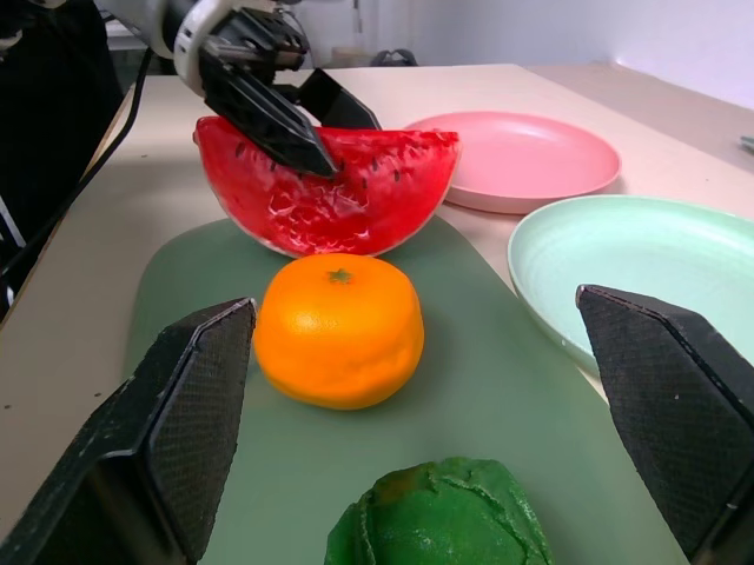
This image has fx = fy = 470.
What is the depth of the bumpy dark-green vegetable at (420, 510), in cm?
12.8
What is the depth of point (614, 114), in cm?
55.6
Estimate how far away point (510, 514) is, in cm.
12.1
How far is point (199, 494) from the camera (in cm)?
7.0
